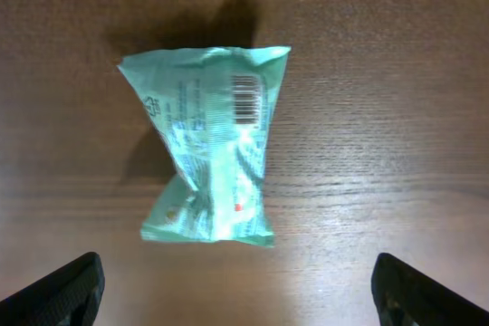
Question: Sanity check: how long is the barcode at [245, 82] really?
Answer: 0.8 inches

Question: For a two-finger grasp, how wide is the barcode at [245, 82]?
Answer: 0.5 inches

